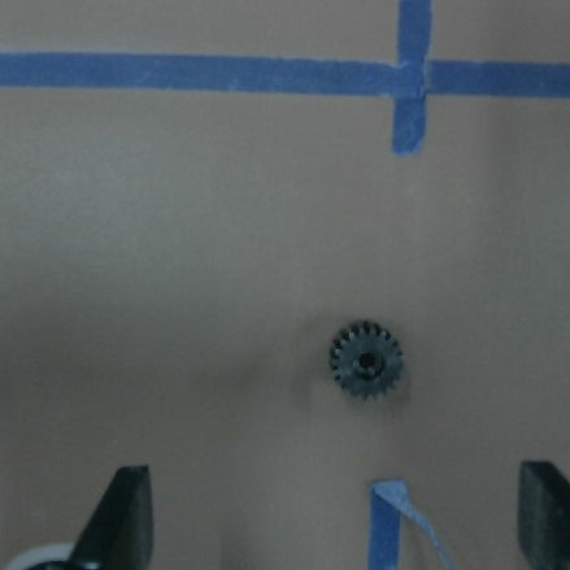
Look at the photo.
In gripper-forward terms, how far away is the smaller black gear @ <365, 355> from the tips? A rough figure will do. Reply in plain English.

Along the gripper's pointing direction, the smaller black gear @ <365, 355> lies ahead of the fingertips by 0.03 m.

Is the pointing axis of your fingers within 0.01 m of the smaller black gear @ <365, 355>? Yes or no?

no

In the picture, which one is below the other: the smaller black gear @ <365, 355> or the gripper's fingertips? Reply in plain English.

The gripper's fingertips appear below the smaller black gear @ <365, 355> in the picture.

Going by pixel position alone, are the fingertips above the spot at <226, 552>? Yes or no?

Yes.

